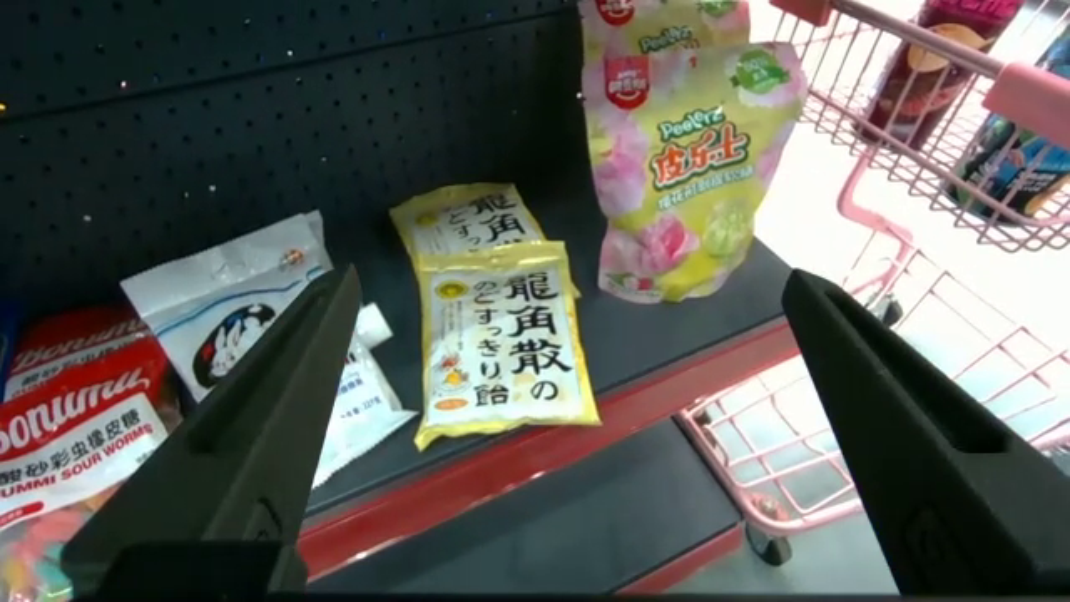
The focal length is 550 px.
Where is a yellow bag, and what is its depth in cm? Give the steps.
Position in the image: (507, 382)
Edge pixels: (423, 353), (577, 331)
Apparent size = sqrt((577 - 423)^2 + (353 - 331)^2) = 156 px
Real size ≈ 12.2 cm
Depth = focal length * real size / apparent size = 550 * 12.2 / 156 = 43.0 cm
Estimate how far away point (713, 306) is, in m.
0.494
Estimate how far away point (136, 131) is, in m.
0.431
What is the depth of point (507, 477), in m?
0.415
